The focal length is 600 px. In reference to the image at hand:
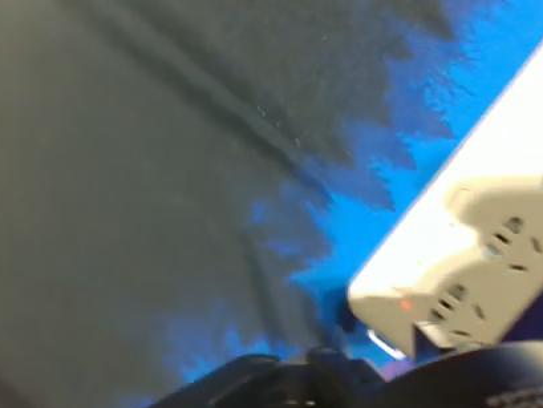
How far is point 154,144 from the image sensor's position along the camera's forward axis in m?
0.334

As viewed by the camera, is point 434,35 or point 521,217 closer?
point 521,217

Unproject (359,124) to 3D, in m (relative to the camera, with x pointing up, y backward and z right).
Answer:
(0.042, -0.318, 0.047)

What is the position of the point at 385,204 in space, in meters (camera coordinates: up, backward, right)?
(0.000, -0.321, 0.061)

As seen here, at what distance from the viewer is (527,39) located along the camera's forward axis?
304mm

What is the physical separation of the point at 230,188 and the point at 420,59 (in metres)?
0.122

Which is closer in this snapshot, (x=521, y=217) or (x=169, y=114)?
(x=521, y=217)

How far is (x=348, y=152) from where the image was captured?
1.051 feet

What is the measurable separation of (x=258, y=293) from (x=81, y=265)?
0.339ft

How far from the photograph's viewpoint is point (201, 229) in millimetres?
335

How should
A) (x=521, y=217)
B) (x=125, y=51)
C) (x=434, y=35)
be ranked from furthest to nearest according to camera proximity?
(x=125, y=51)
(x=434, y=35)
(x=521, y=217)

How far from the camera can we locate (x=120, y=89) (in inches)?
13.11

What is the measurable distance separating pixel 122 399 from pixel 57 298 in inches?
2.75

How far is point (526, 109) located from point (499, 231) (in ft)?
0.194

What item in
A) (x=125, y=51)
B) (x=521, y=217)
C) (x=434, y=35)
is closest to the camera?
(x=521, y=217)

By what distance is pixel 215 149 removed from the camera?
12.97 inches

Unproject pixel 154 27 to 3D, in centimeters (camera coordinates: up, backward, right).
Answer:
(9.6, -32.7, -6.3)

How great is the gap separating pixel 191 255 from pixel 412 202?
0.409 ft

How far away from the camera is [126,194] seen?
0.339 meters

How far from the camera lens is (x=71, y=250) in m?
0.346

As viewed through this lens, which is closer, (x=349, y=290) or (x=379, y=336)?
(x=349, y=290)

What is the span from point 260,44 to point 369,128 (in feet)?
0.241

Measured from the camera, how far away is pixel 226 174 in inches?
12.99
